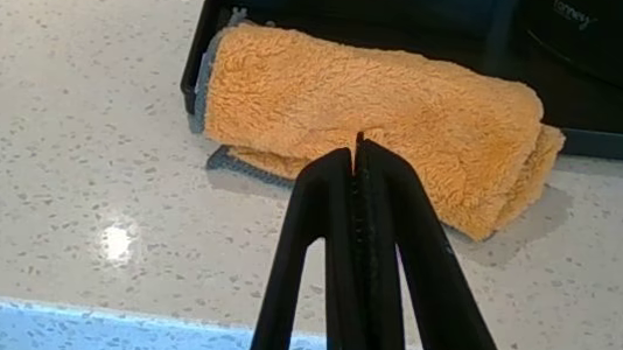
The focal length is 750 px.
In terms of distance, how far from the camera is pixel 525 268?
1.057 feet

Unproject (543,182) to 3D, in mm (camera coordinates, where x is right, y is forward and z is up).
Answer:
(101, 335, -3)

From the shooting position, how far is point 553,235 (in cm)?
33.9

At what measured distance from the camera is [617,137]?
14.62 inches

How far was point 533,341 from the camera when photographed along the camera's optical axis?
0.966ft

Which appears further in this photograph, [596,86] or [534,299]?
[596,86]

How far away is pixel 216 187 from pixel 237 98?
0.04 m

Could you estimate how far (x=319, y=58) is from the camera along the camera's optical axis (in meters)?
0.33

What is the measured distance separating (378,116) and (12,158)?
0.532 ft

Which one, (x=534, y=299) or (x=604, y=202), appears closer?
(x=534, y=299)

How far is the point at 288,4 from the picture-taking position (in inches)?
17.34

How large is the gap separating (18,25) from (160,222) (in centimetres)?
16.8

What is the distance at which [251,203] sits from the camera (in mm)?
327

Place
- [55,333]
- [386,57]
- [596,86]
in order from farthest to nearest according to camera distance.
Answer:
1. [596,86]
2. [386,57]
3. [55,333]

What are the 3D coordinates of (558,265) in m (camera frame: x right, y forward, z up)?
(0.105, 0.326, -0.039)

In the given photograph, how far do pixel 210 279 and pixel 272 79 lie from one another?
0.09m

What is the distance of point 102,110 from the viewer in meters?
0.36
